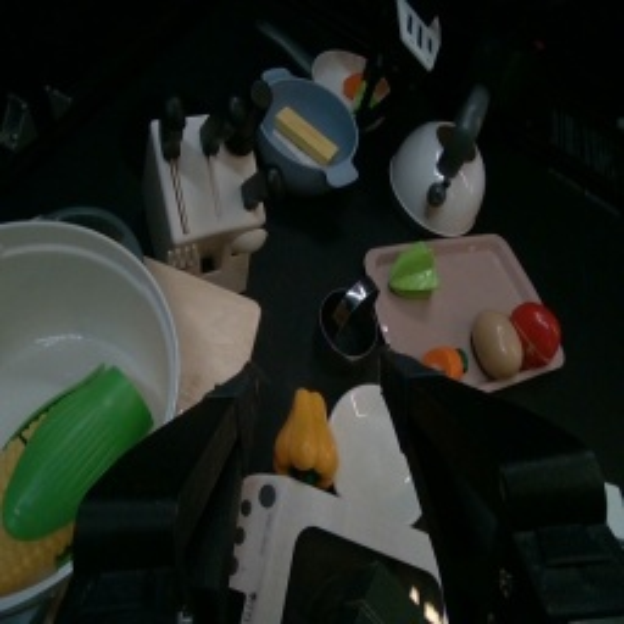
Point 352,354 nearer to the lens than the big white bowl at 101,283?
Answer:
No
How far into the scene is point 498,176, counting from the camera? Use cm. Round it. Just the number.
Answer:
62
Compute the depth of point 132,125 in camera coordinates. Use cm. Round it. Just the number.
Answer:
47
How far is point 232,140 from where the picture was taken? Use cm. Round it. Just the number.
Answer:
33
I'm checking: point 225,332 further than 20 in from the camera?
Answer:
No
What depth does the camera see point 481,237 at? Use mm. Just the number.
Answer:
527
